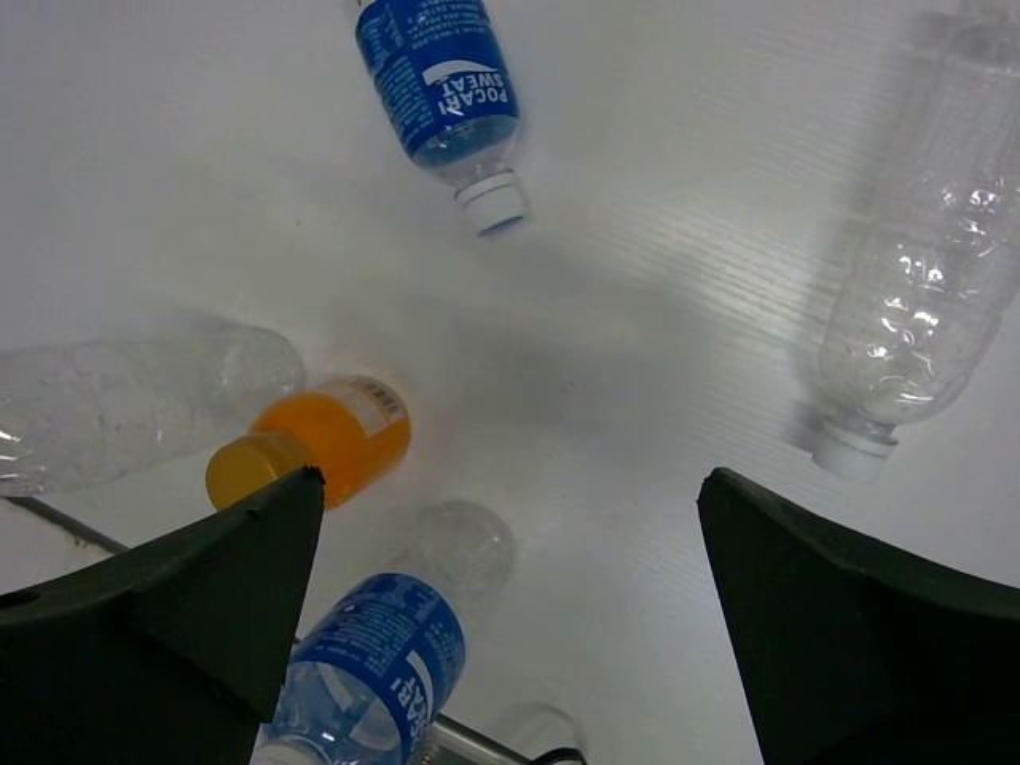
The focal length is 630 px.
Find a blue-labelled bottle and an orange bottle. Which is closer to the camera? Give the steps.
Blue-labelled bottle: pixel (434, 56), depth ≈ 27.8 cm
Orange bottle: pixel (348, 426), depth ≈ 31.5 cm
Compare the depths: 27.8 < 31.5
Closer: blue-labelled bottle
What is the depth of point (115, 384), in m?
0.26
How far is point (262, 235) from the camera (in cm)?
37.8
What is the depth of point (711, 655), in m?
0.36
